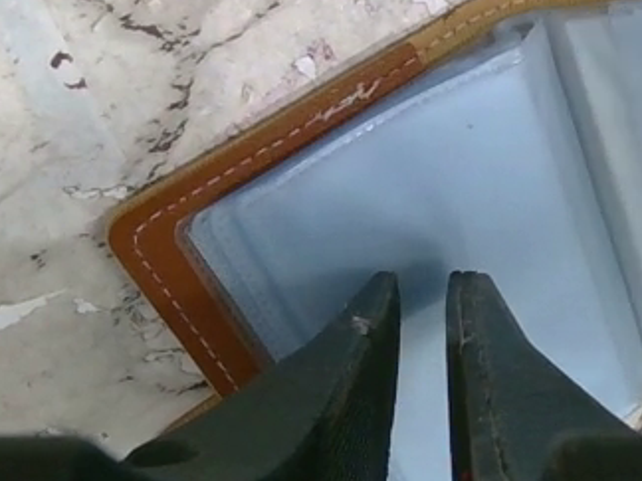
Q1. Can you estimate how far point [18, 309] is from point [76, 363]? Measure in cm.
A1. about 1.3 cm

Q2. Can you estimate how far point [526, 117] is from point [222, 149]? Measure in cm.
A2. about 5.2 cm

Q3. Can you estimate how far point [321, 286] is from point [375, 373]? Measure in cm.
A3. about 3.8 cm

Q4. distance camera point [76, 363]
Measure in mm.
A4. about 148 mm

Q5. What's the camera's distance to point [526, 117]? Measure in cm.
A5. about 14.6 cm

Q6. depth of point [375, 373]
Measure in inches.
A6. about 4.5 in

